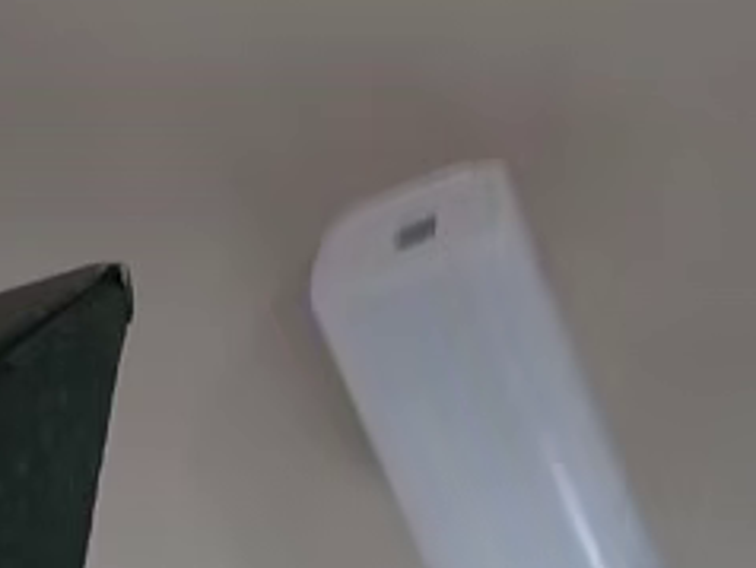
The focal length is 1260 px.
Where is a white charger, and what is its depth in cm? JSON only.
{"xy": [487, 429], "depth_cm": 12.1}
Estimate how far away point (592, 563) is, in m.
0.123
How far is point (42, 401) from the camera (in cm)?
8.2
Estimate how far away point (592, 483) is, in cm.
12.3
